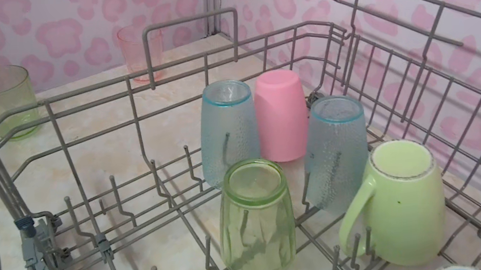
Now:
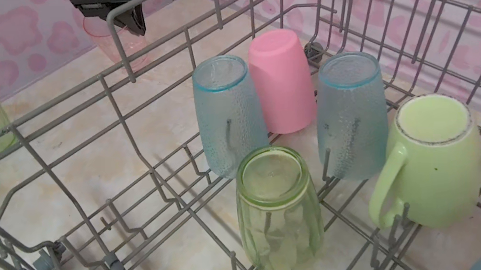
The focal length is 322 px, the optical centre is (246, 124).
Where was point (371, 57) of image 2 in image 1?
[359, 105]
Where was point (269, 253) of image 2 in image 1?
[242, 256]
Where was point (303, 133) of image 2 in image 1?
[294, 166]
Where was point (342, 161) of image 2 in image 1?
[323, 192]
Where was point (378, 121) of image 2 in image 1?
[358, 159]
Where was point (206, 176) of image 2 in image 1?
[200, 185]
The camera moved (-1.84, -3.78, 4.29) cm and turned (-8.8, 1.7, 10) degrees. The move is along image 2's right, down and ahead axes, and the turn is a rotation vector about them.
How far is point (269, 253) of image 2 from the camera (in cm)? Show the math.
Match in image 1: (242, 256)
Lens distortion: small, but non-square pixels can throw off triangulation
Depth ≈ 28.2 cm
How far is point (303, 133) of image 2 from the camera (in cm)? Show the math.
Match in image 1: (294, 166)
Lens distortion: small
Without the rotation = (294, 166) rotated by (8.8, -1.7, -10) degrees = (286, 108)
Disparity in y = 108 - 133 = -25 px
Pixels from centre = 108 - 124 = -16 px
Depth = (focal length · move down - pixels from centre · move ahead) / disparity = (322 · (-3.78) - (-16) · 4.29) / (-25) = (-1217.16 - (-68.64)) / (-25) = -1148.52 / (-25) = 45.9 cm
